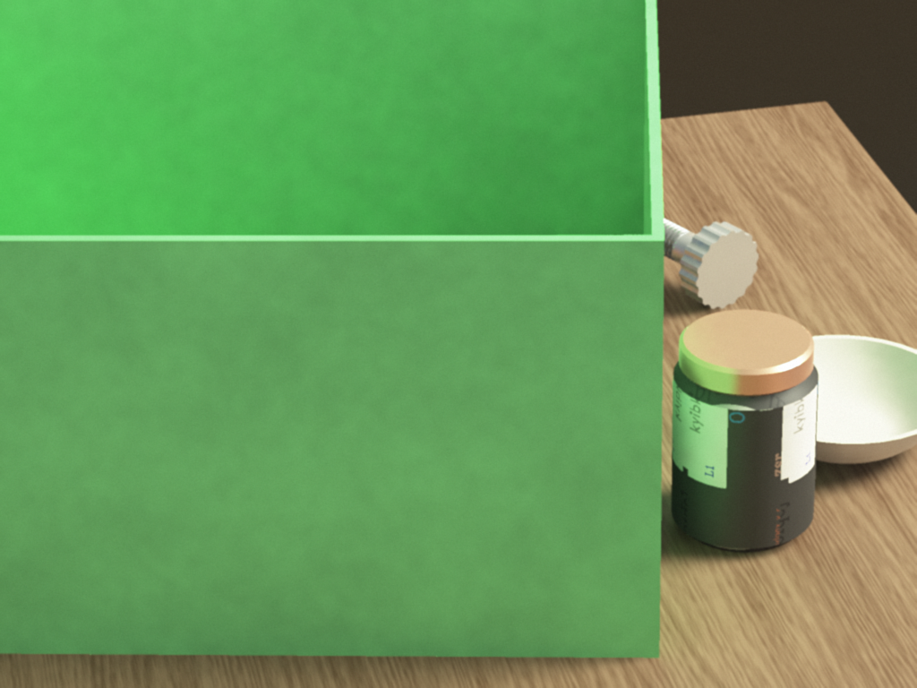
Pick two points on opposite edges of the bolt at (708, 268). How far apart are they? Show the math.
Physical size ≈ 4.6 cm
Edges: (707, 305), (711, 225)
Apparent size = √((711 − 707)² + (305 − 225)²) = 80 px
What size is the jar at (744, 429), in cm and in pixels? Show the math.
Physical size ≈ 12.0 cm
Edges: (743, 552), (746, 310)
Apparent size = √((746 − 743)² + (552 − 310)²) = 242 px
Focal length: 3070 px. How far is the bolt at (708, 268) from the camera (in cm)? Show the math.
Distance = focal length × physical size / apparent size = 3070 × 4.6 / 80 = 176.5 cm
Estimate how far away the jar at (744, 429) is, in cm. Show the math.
Distance = focal length × physical size / apparent size = 3070 × 12.0 / 242 = 152.2 cm
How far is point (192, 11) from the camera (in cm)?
162.6
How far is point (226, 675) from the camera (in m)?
1.45
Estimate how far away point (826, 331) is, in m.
1.74
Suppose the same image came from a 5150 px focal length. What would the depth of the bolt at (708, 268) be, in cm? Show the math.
Distance = focal length × physical size / apparent size = 5150 × 4.6 / 80 = 296.1 cm
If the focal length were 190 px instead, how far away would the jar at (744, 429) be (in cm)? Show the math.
Distance = focal length × physical size / apparent size = 190 × 12.0 / 242 = 9.4 cm
